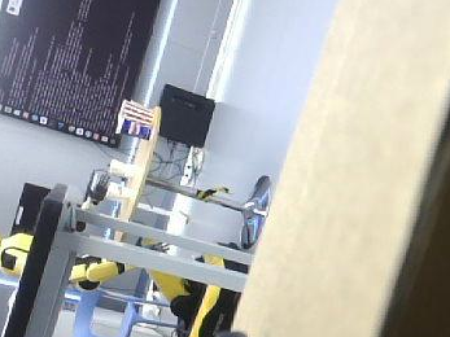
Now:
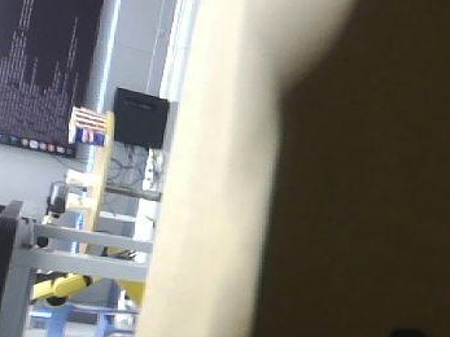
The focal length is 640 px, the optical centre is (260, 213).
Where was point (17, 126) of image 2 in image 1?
[66, 112]
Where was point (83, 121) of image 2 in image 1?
[132, 113]
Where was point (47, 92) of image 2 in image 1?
[98, 83]
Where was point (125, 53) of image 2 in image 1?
[176, 51]
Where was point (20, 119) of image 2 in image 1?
[69, 106]
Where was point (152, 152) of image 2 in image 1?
[193, 149]
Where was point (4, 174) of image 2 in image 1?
[49, 158]
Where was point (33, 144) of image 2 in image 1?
[79, 131]
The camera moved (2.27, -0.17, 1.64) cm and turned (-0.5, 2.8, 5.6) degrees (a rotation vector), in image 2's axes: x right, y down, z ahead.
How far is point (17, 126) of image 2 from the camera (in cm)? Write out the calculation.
In image 1: (66, 112)
Lens distortion: small
Without the rotation = (66, 112) rotated by (0.5, -2.8, -5.6) degrees = (22, 126)
Shift in x = 22 - 17 = 5 px, too small to triangulate
Depth by eye ≈ 562.7 cm
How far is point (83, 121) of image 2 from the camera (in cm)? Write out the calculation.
In image 1: (132, 113)
Lens distortion: small
Without the rotation = (132, 113) rotated by (0.5, -2.8, -5.6) degrees = (89, 121)
Shift in x = 89 - 83 = 6 px, too small to triangulate
Depth by eye ≈ 440.9 cm
